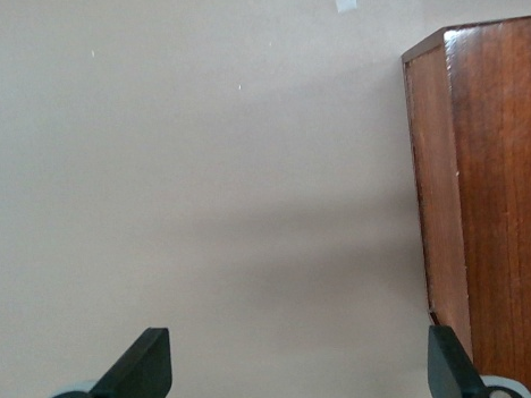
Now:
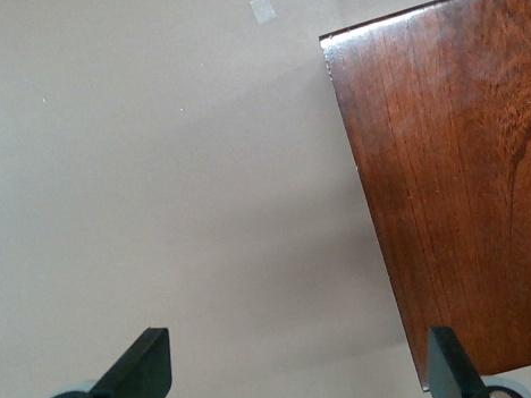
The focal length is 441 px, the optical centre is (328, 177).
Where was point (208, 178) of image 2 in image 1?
[254, 164]
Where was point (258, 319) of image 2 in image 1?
[279, 321]
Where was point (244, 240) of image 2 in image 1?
[280, 236]
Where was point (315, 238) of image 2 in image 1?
[356, 245]
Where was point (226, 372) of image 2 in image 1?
[234, 374]
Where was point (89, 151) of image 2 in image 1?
[131, 115]
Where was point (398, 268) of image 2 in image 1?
[480, 287]
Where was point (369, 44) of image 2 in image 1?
[496, 44]
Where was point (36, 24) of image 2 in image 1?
out of view
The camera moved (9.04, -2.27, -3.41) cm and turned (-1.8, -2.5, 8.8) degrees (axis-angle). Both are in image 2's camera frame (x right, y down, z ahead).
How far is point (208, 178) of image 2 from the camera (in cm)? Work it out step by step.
In image 1: (254, 164)
Lens distortion: small
Without the rotation = (254, 164) rotated by (1.8, 2.5, -8.8) degrees = (271, 160)
Shift in x = 271 - 208 = 63 px
Pixels from centre = 271 - 328 = -57 px
Depth = (focal length * move right - pixels from centre * move ahead) / shift = (441 * 9.04 - (-57) * (-3.41)) / 63 = (3986.64 - 194.37) / 63 = 3792.27 / 63 = 60.2 cm
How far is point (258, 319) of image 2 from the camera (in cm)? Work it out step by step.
In image 1: (279, 321)
Lens distortion: small
Without the rotation = (279, 321) rotated by (1.8, 2.5, -8.8) degrees = (320, 310)
Shift in x = 320 - 258 = 62 px
Pixels from centre = 320 - 328 = -8 px
Depth = (focal length * move right - pixels from centre * move ahead) / shift = (441 * 9.04 - (-8) * (-3.41)) / 62 = (3986.64 - 27.28) / 62 = 3959.36 / 62 = 63.9 cm
